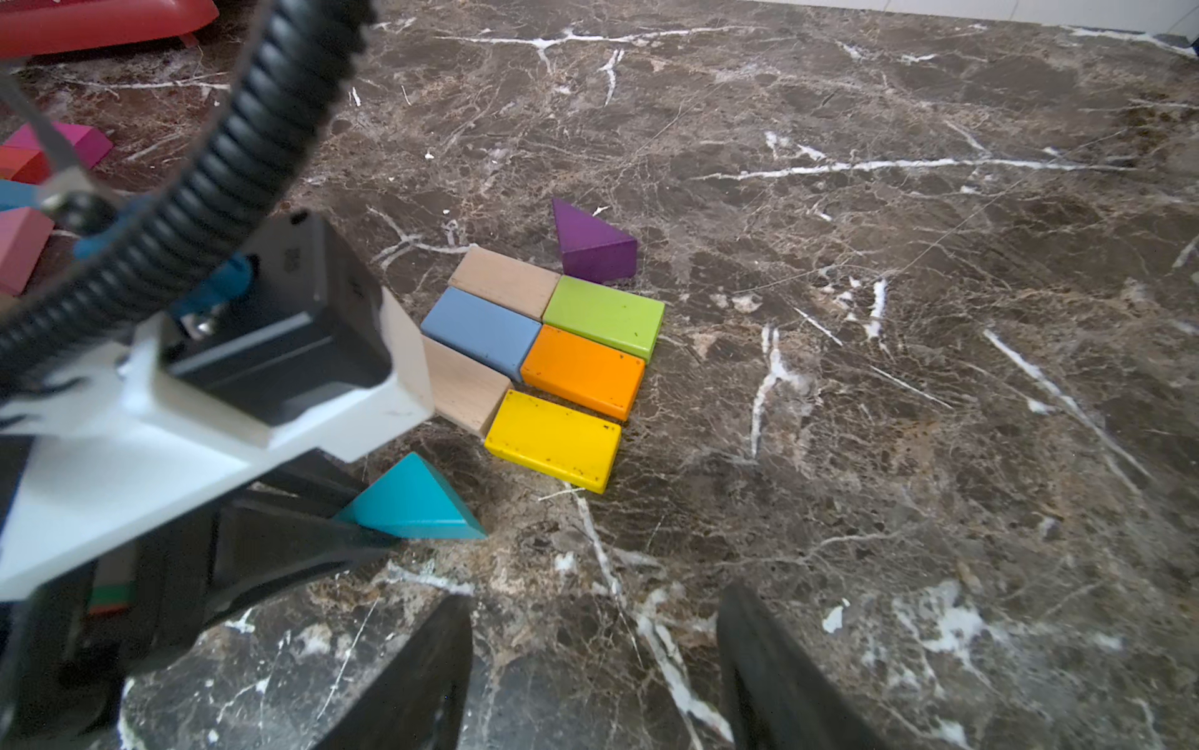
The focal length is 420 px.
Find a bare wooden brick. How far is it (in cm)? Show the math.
Pixel: (464, 390)
Opposite edges: (439, 414), (469, 358)
Size in pixels = sqrt((469 - 439)**2 + (414 - 358)**2) = 64 px
Actual size ~ 3.0 cm
Depth = focal length * actual size / size in pixels = 420 * 3.0 / 64 = 19.7 cm
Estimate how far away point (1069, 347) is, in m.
0.22
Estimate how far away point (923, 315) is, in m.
0.23
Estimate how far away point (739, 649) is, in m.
0.08
